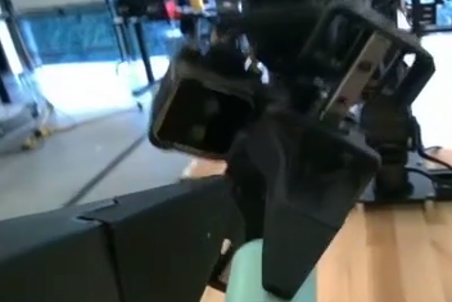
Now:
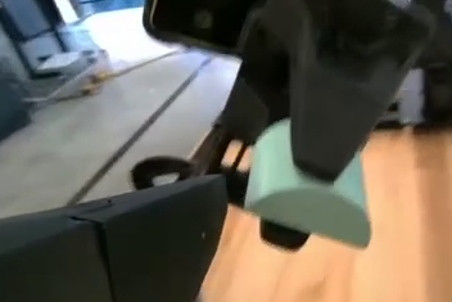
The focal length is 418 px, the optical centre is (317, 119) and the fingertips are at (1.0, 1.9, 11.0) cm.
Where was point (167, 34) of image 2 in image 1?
[166, 142]
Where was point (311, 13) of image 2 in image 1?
[286, 155]
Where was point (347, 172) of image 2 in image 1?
[302, 288]
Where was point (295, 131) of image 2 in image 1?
[265, 256]
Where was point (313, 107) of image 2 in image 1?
[281, 236]
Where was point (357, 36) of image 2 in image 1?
[320, 167]
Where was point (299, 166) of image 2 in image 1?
[266, 288]
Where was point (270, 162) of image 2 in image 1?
[244, 278]
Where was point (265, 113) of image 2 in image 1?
[242, 225]
